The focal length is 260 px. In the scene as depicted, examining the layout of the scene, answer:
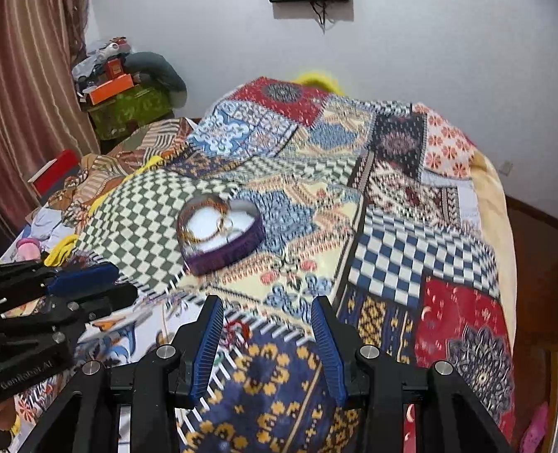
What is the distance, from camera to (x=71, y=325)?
0.321 feet

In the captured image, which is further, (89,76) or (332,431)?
(89,76)

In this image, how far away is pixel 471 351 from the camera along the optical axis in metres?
0.185

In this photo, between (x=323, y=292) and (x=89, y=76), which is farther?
(x=89, y=76)

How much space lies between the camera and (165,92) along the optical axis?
1.499 meters

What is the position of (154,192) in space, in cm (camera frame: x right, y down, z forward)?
(-19.1, -5.5, 36.1)

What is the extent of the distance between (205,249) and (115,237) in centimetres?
14.9

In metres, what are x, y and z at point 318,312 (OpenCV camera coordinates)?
(0.018, 0.038, 0.107)

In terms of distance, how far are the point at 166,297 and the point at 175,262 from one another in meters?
0.059

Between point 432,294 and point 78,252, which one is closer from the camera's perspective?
point 432,294

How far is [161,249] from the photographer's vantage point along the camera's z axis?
30.3 cm

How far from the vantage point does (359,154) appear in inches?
18.38

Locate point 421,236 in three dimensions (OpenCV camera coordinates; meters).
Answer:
(0.178, 0.010, 0.286)

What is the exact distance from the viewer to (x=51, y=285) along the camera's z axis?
0.391 feet

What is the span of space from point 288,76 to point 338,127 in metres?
0.907

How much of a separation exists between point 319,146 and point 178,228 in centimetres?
40.2

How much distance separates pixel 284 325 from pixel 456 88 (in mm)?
1447

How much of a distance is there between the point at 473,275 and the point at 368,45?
49.65 inches

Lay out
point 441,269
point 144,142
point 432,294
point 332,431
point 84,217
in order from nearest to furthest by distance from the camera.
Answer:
point 332,431, point 432,294, point 441,269, point 84,217, point 144,142

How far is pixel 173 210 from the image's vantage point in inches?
13.44

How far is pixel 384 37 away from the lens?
93.9 centimetres

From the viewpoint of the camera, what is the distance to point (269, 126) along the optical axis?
0.581m

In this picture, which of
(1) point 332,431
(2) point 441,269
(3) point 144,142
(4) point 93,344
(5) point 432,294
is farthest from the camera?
(3) point 144,142
